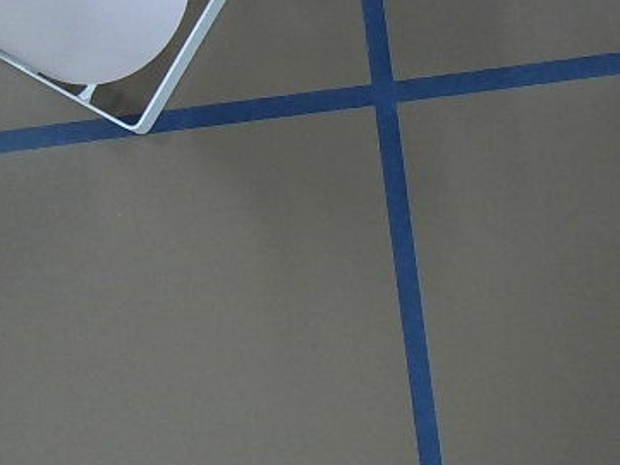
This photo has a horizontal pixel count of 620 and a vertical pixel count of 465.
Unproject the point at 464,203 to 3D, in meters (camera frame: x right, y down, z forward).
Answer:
(0.070, -0.013, 0.359)

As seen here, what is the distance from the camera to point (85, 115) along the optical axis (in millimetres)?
377

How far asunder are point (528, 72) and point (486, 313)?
11.1 cm

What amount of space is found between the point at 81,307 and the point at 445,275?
0.167 metres

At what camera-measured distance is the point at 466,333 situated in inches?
14.08

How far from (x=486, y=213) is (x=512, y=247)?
20mm

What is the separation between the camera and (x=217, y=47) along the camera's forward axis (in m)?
0.372

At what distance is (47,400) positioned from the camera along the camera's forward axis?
0.375 metres

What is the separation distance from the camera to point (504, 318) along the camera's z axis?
1.169ft

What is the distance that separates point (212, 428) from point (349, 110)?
15.8 centimetres

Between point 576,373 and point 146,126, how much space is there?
0.736 feet

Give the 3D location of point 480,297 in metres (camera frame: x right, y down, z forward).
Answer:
(0.077, 0.030, 0.358)

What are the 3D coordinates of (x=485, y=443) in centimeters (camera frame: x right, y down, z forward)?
(7.9, 9.6, 35.5)

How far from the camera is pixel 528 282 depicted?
356 mm

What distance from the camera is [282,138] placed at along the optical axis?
368mm

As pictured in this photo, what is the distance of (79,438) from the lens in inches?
14.67

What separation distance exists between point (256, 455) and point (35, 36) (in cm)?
20.6

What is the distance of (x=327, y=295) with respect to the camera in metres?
0.364
